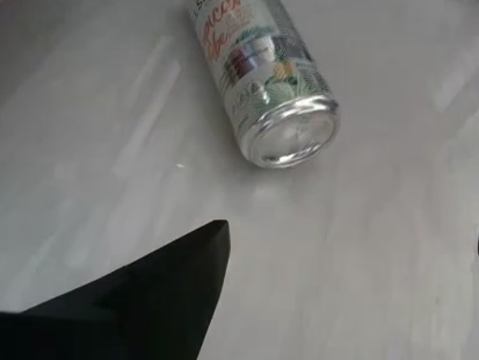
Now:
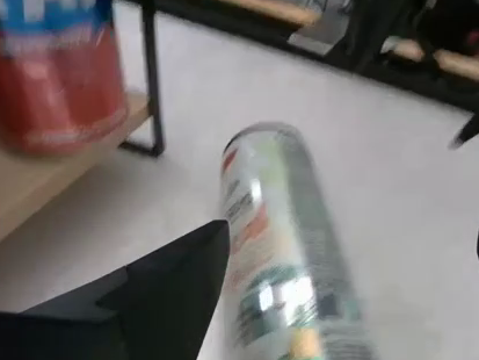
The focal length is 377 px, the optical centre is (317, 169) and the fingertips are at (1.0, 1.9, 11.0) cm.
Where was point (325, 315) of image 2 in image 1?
[294, 56]
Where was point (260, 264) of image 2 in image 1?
[241, 26]
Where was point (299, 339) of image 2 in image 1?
[281, 67]
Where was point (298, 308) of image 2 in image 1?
[278, 50]
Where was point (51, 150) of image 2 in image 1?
out of view
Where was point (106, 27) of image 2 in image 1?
out of view
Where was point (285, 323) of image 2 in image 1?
[270, 59]
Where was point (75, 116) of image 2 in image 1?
out of view
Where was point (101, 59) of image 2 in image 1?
out of view
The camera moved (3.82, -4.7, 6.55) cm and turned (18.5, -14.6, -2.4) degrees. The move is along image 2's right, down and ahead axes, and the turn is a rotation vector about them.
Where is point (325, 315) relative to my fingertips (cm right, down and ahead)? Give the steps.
Match in image 1: (294, 56)
Lens distortion: small
Corrected for the turn = (294, 56) rotated by (-18.5, 14.6, 2.4) degrees = (393, 182)
Shift in y = 182 - 315 = -133 px
Pixels from centre = 182 - 169 = 13 px
Depth = (focal length * move down - pixels from centre * move ahead) / shift = (377 * (-4.7) - 13 * 6.55) / (-133) = (-1771.9 - 85.15) / (-133) = -1857.05 / (-133) = 14.0 cm
Right of the camera = (x - centre x) * depth / focal length = (325 - 317) * 14.0 / 377 = 0.3 cm
Down from the camera = (y - centre y) * depth / focal length = (315 - 169) * 14.0 / 377 = 5.4 cm
From the fingertips = (right, down, depth) - fingertips = (0.3, 5.4, 14.0) - (1.0, 1.9, 11.0) = (-0.7, 3.5, 3.0) cm
Between the fingers? no
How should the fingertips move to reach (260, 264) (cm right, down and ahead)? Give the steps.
Match in image 1: (241, 26)
Lens distortion: small
Corrected for the turn = (241, 26) rotated by (-18.5, 14.6, 2.4) degrees = (344, 155)
Shift in y = 155 - 264 = -109 px
Pixels from centre = 155 - 169 = -14 px
Depth = (focal length * move down - pixels from centre * move ahead) / shift = (377 * (-4.7) - (-14) * 6.55) / (-109) = (-1771.9 - (-91.7)) / (-109) = -1680.2 / (-109) = 15.4 cm
Right of the camera = (x - centre x) * depth / focal length = (260 - 317) * 15.4 / 377 = -2.3 cm
Down from the camera = (y - centre y) * depth / focal length = (264 - 169) * 15.4 / 377 = 3.9 cm
From the fingertips = (right, down, depth) - fingertips = (-2.3, 3.9, 15.4) - (1.0, 1.9, 11.0) = (-3.3, 2.0, 4.4) cm
Between the fingers? no
